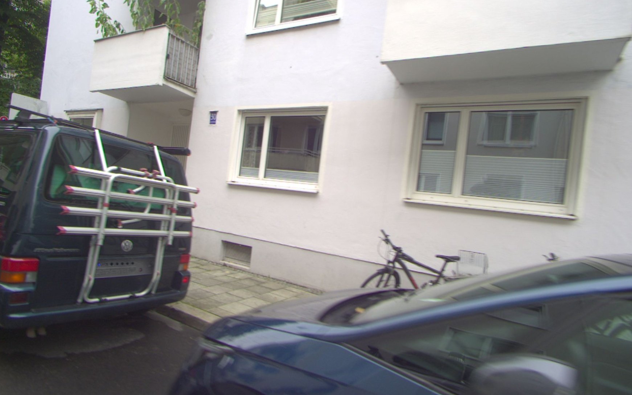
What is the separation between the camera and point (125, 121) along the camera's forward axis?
8537 millimetres

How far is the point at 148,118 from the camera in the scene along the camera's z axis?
29.4 ft

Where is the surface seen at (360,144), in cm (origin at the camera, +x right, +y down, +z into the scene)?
(68, -78, 550)

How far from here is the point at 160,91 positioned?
7336 mm

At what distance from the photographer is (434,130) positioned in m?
6.58

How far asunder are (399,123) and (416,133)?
28cm

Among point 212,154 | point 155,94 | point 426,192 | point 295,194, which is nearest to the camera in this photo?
point 426,192

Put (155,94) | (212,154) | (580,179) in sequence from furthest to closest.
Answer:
(155,94) > (212,154) > (580,179)

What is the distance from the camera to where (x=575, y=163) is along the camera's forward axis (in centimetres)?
425

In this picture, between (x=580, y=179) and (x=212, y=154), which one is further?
(x=212, y=154)

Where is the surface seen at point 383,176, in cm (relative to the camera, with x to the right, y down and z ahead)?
(99, -29, 529)

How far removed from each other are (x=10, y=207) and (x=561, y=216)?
532 cm

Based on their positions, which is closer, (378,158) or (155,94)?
(378,158)

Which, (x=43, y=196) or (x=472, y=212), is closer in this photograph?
(x=43, y=196)

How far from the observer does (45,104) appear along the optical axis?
10369 millimetres

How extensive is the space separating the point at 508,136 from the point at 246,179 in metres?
5.29

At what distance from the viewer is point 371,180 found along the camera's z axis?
17.7ft

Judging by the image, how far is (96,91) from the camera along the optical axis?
778cm

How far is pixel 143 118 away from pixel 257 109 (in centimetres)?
385

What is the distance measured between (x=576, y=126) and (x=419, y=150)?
5.98ft

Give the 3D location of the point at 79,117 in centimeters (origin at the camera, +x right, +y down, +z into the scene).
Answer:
(-628, -204, 941)

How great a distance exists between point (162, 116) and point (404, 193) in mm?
7014

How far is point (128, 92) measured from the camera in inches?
307
